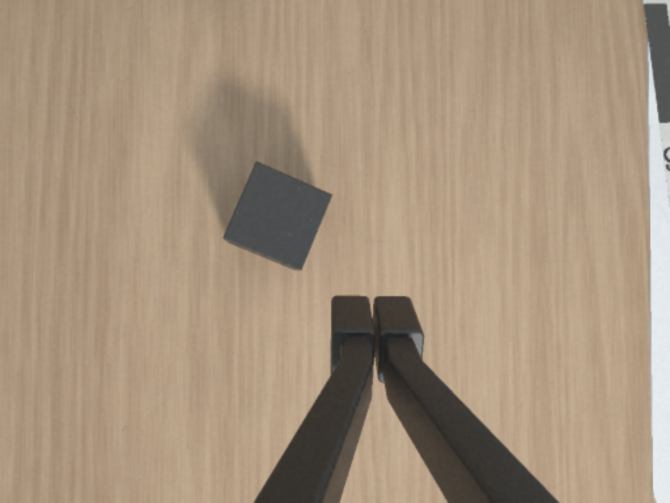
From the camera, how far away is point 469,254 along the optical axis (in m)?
0.227

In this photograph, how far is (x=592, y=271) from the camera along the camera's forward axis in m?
0.237

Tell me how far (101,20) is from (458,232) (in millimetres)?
188

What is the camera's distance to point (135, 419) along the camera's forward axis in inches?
7.86

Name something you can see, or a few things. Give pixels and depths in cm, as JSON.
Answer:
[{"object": "cube", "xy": [278, 216], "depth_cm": 18.0}]

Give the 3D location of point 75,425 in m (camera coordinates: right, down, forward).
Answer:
(-0.109, 0.073, 0.196)

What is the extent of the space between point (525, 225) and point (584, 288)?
4.5 cm

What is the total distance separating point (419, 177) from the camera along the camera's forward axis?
0.224 metres

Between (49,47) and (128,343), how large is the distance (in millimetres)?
132

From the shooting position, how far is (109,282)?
200mm

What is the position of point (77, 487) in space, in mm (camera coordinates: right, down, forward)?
(-108, 99, 195)

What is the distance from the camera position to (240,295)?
20.9 cm

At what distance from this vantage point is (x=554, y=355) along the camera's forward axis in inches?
9.13

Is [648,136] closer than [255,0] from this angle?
No

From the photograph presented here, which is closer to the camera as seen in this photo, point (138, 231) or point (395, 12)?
point (138, 231)

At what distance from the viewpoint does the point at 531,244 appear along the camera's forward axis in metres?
0.232

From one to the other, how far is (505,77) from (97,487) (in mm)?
266
